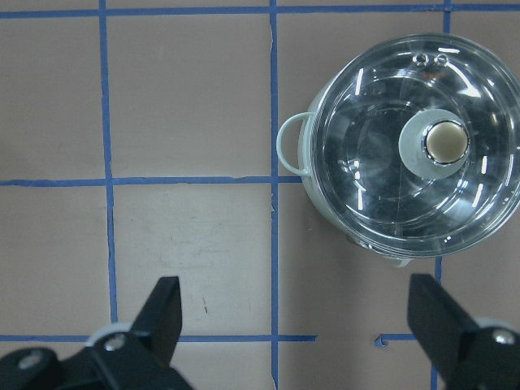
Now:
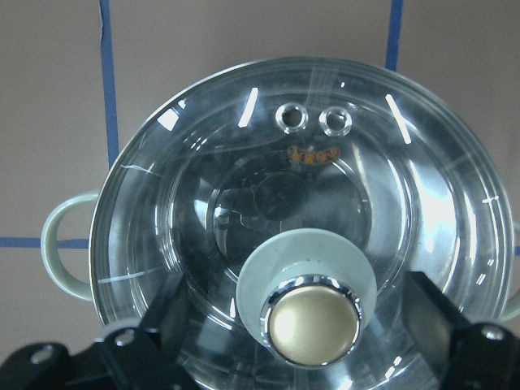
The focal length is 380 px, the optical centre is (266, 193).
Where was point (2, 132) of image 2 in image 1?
[206, 107]
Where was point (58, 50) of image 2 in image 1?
[245, 57]
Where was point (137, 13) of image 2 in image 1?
[293, 34]
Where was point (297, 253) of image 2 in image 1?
[433, 115]
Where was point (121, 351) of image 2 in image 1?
on the gripper
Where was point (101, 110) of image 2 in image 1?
[268, 92]
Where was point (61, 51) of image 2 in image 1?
[246, 57]
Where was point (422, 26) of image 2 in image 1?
[462, 35]
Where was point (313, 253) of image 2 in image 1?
[440, 114]
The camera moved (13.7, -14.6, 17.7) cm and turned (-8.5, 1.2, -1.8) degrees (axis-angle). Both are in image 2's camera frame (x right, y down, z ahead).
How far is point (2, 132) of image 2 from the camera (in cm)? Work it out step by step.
Same point in image 1: (206, 107)
Lens distortion: small
With the camera's turn undone = (206, 107) rotated by (8.5, -1.2, 1.8) degrees = (199, 43)
Disparity in x = 199 - 2 = 197 px
Pixels from centre = 199 - 266 = -67 px
Depth = (focal length × move right - pixels from centre × move ahead) / disparity = (380 × 13.7 - (-67) × 17.7) / 197 = (5206 - (-1185.9)) / 197 = 6391.9 / 197 = 32.4 cm
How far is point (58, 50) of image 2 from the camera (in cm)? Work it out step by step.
Same point in image 1: (245, 57)
Lens distortion: small
With the camera's turn undone = (245, 57) rotated by (8.5, -1.2, 1.8) degrees = (241, -12)
Disparity in x = 241 - 58 = 183 px
Pixels from centre = 241 - 266 = -25 px
Depth = (focal length × move right - pixels from centre × move ahead) / disparity = (380 × 13.7 - (-25) × 17.7) / 183 = (5206 - (-442.5)) / 183 = 5648.5 / 183 = 30.9 cm
